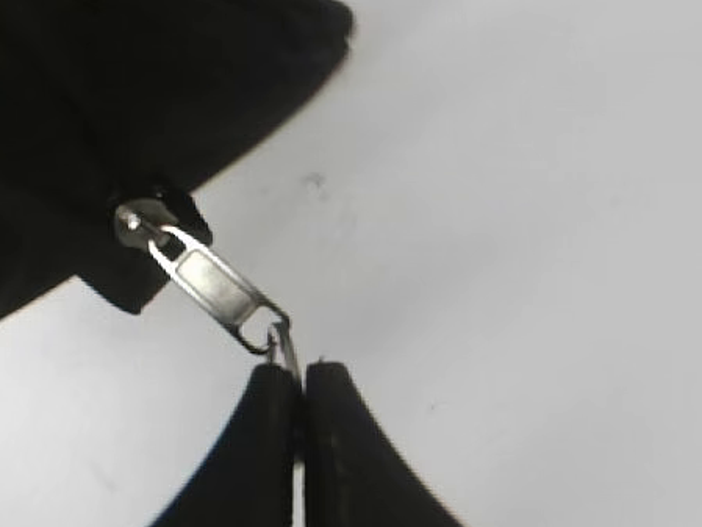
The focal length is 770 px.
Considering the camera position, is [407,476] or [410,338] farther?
[410,338]

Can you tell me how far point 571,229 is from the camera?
35.9 centimetres

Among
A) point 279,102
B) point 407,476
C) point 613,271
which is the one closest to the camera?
point 407,476

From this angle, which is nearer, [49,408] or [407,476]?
[407,476]

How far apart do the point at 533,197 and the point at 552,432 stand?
0.364 feet

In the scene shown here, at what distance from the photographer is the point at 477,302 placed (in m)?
0.35

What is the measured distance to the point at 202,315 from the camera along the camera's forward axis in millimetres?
330

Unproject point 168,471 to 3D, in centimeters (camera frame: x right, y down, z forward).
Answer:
(-8.1, 9.2, 33.4)

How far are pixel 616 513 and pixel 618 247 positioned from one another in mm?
129

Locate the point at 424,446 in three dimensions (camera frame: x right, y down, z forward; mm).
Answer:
(34, 84, 356)

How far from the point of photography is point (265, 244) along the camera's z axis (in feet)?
1.09

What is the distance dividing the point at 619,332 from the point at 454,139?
12.1cm

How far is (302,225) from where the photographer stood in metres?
0.34

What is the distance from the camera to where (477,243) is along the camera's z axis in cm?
35.1

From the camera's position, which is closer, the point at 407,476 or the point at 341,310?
the point at 407,476

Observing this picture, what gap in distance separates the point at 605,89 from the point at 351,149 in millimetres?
120

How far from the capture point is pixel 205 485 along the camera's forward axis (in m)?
0.08

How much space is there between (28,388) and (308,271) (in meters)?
0.13

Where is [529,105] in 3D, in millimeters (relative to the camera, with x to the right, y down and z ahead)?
(79, -71, 349)

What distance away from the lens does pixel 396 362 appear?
34.9 cm

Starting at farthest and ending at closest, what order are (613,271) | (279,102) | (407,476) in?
1. (613,271)
2. (279,102)
3. (407,476)

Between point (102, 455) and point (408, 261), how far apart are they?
159 mm

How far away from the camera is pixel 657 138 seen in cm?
36.3
